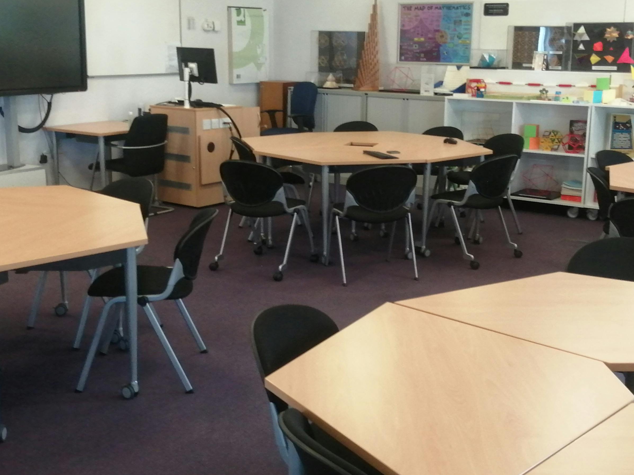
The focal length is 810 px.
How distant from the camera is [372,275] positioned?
5.77 metres

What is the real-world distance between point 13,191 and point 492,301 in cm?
300

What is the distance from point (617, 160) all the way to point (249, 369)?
344 cm

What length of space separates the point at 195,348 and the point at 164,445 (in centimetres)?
106

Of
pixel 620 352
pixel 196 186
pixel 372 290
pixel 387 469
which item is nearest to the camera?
pixel 387 469

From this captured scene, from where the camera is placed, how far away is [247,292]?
17.6 ft

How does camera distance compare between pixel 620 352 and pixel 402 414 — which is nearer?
pixel 402 414

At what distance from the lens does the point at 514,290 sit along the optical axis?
9.75 ft

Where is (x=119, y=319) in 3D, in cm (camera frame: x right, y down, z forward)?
(-107, 45, 444)

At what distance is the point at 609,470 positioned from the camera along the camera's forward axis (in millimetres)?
1687

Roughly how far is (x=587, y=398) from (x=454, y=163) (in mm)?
5859

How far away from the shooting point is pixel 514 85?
793cm

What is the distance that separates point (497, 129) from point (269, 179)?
3.51 m

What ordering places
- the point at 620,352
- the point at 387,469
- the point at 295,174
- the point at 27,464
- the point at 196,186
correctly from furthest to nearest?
the point at 196,186 → the point at 295,174 → the point at 27,464 → the point at 620,352 → the point at 387,469

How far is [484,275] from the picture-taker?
18.8 ft

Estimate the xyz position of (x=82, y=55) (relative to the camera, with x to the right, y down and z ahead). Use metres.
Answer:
(-2.13, -1.66, 7.35)

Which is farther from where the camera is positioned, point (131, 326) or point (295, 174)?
point (295, 174)

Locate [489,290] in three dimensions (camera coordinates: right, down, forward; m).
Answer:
(0.64, 0.20, 2.99)

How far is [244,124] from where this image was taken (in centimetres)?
832

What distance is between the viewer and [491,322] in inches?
103

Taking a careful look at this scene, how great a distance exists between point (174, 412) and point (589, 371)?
81.0 inches

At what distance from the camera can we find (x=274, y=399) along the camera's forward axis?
2135 millimetres
